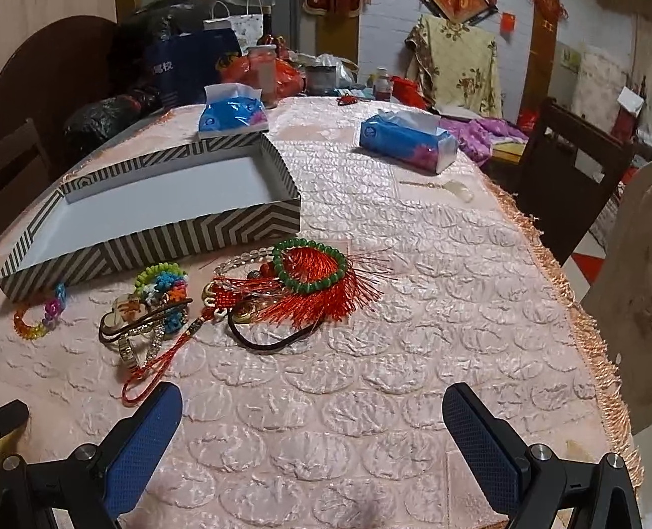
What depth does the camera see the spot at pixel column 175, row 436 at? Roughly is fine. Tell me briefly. 14 cm, roughly.
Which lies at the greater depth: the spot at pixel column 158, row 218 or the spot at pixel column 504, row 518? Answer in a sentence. The spot at pixel column 158, row 218 is the farther one.
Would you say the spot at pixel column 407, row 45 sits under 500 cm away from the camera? Yes
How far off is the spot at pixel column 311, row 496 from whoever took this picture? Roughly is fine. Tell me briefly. 12 cm from the camera.
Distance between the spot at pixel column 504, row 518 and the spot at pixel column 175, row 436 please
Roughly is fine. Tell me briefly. 19 cm
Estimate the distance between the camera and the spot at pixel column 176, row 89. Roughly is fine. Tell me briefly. About 78 cm.
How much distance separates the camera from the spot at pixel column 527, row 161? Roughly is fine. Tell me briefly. Roughly 81 cm.
